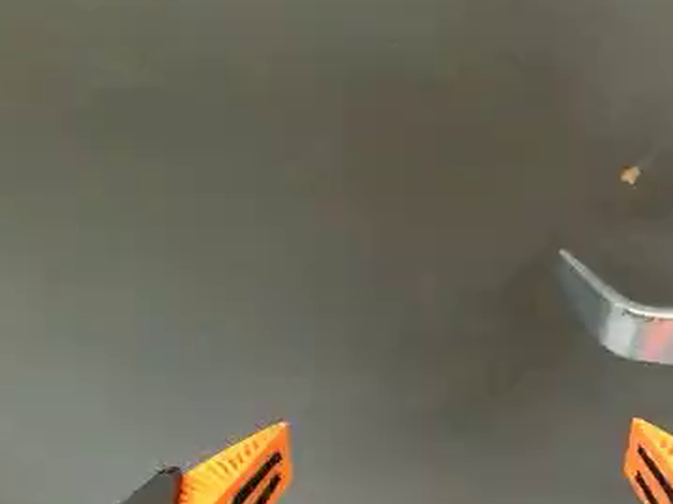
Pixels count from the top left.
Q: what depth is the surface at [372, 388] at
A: Roughly 28.0 cm.
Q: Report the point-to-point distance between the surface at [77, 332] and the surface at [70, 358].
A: Roughly 3.0 cm in a straight line.
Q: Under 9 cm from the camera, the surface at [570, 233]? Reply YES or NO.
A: NO
